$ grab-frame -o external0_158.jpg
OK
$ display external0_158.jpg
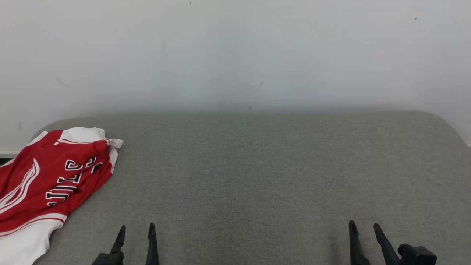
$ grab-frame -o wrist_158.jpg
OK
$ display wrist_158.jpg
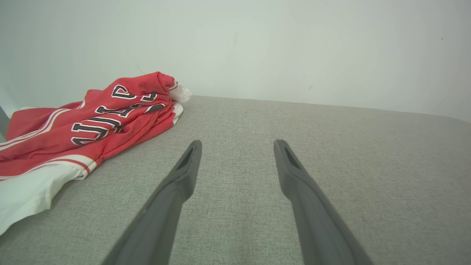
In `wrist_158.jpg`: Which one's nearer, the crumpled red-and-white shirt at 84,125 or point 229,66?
That's the crumpled red-and-white shirt at 84,125.
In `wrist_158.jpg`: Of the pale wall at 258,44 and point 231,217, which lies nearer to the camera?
Point 231,217, by the look of it.
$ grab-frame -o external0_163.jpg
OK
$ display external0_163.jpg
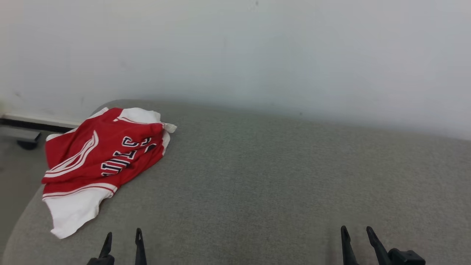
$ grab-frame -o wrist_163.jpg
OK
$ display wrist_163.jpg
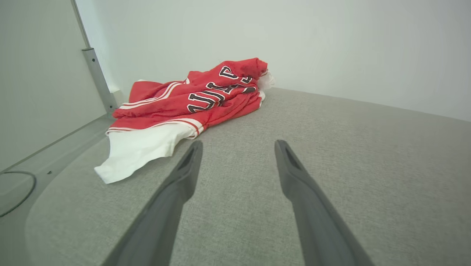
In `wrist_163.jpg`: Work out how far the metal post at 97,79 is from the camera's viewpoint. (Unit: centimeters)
Depth: 79.0cm.
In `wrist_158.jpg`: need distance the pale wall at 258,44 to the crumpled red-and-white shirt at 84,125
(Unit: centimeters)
approx 52.4cm
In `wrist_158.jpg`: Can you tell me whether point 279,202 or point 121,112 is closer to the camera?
I'd say point 279,202.
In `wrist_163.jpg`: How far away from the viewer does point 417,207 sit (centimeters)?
19.6cm or so.
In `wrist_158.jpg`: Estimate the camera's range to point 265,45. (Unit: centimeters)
Looks like 57.5cm.
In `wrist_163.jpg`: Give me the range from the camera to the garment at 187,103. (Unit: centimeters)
I'd say 29.8cm.
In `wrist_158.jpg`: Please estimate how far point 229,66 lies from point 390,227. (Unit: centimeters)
Approximately 58.3cm.
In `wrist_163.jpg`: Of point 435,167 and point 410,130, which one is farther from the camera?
It's point 410,130.
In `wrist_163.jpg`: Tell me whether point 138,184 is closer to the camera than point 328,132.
Yep.
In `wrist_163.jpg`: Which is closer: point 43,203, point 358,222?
Point 358,222, it seems.
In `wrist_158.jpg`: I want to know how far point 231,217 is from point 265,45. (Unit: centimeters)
Estimated: 55.3cm.
